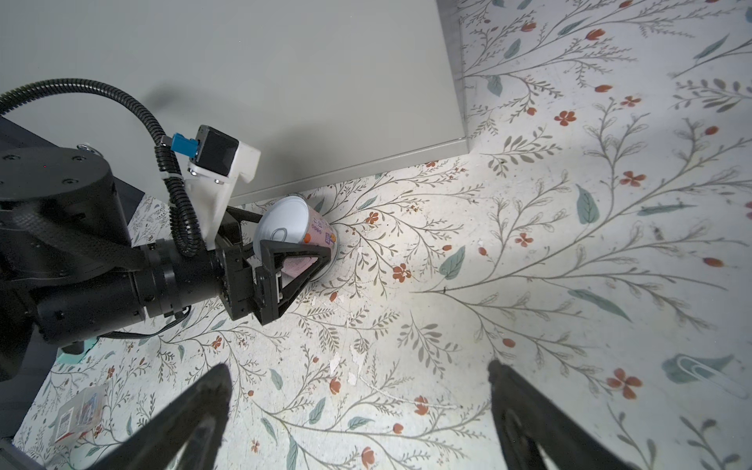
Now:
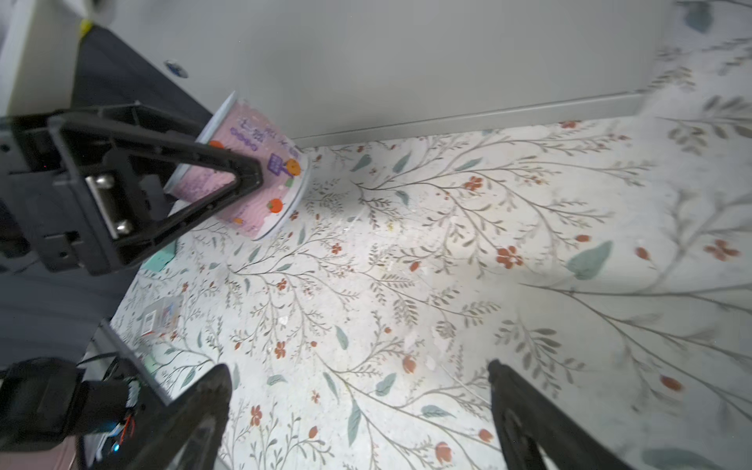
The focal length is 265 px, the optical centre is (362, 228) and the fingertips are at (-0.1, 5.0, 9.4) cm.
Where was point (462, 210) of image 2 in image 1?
[365, 241]
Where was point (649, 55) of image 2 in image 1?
[456, 115]
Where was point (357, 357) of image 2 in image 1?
[291, 393]
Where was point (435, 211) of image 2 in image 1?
[346, 246]
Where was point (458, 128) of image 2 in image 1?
[357, 175]
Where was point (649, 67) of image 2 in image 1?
[460, 122]
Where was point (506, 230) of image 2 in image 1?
[398, 251]
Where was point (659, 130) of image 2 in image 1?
[483, 162]
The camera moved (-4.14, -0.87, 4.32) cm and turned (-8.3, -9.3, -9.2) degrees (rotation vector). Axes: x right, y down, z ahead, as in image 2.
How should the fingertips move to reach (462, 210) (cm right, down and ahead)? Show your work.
Match in image 1: (365, 241)
Lens distortion: small
With the camera's turn undone = (365, 241) rotated by (8.3, 9.3, 9.2) degrees = (409, 206)
Disparity in x = 409 - 462 = -53 px
Pixels from centre = 409 - 362 = 47 px
Depth = (focal length * move right - pixels from centre * move ahead) / disparity = (265 * (-4.14) - 47 * 4.32) / (-53) = (-1097.1 - 203.04) / (-53) = -1300.14 / (-53) = 24.5 cm
Right of the camera = (x - centre x) * depth / focal length = (462 - 362) * 24.5 / 265 = 9.2 cm
Down from the camera = (y - centre y) * depth / focal length = (210 - 228) * 24.5 / 265 = -1.7 cm
From the fingertips = (right, down, depth) - fingertips = (9.2, -1.7, 24.5) - (-0.1, 5.0, 9.4) = (9.3, -6.7, 15.1) cm
Would closing now pinch that exact spot? no
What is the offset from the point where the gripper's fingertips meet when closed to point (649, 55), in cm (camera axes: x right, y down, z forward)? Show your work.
Match in image 1: (456, 115)
Lens distortion: small
With the camera's turn undone = (456, 115) rotated by (8.3, 9.3, 9.2) degrees = (541, 78)
Disparity in x = 541 - 649 = -108 px
Pixels from centre = 541 - 362 = 179 px
Depth = (focal length * move right - pixels from centre * move ahead) / disparity = (265 * (-4.14) - 179 * 4.32) / (-108) = (-1097.1 - 773.28) / (-108) = -1870.38 / (-108) = 17.3 cm
Right of the camera: about 18.9 cm
Down from the camera: about -10.6 cm
From the fingertips = (right, down, depth) - fingertips = (18.9, -10.6, 17.3) - (-0.1, 5.0, 9.4) = (19.0, -15.6, 7.9) cm
Would closing now pinch that exact spot? no
